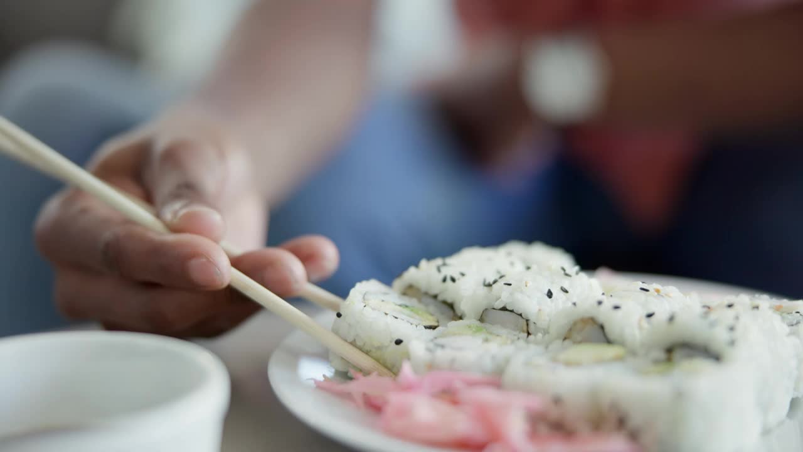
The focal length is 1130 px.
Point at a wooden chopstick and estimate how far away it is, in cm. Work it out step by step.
Location: (234, 252)
Endpoints: (0, 137), (340, 308)
Apparent span = √((340 − 0)² + (308 − 137)²) = 381 px
Physical span ≈ 14.0 cm
Distance from the camera = focal length × physical span / apparent span = 1130 × 14.0 / 381 = 41.5 cm
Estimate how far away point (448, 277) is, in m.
0.402
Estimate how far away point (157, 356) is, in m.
0.319
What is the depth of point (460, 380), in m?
0.344
